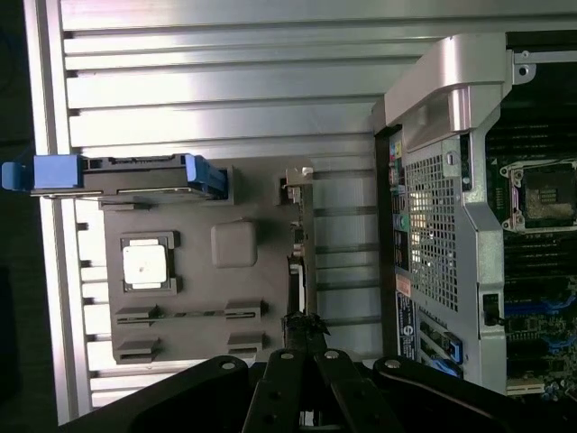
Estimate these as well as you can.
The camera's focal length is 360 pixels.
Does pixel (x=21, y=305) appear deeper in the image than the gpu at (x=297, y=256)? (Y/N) Y
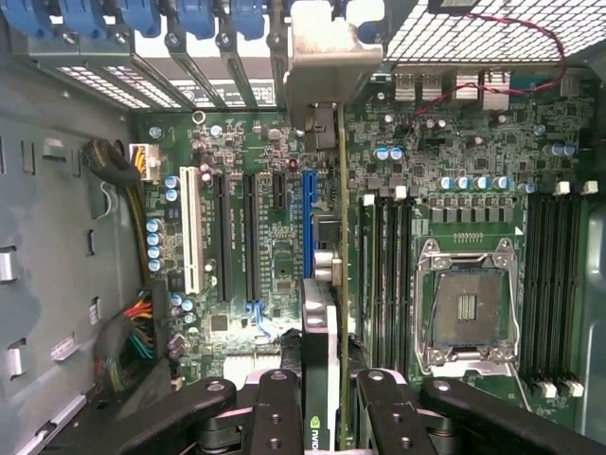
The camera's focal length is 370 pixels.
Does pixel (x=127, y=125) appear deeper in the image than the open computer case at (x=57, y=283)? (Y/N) Y
